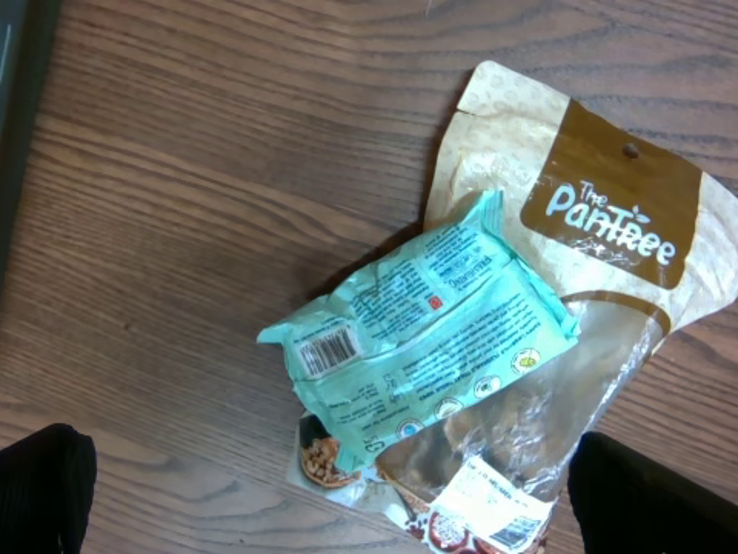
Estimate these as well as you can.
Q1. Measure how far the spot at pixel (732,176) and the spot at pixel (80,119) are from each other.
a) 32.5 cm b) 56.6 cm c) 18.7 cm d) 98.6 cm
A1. a

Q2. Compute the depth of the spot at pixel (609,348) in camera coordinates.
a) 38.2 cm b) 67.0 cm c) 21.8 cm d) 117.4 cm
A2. c

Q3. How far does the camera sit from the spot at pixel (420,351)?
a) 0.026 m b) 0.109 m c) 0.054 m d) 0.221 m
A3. d

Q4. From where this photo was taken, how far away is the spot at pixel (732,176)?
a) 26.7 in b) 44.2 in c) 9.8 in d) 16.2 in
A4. c

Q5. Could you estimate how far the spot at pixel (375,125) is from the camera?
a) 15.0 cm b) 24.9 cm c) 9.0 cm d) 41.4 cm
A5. b

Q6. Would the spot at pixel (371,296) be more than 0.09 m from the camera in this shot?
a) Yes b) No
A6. a

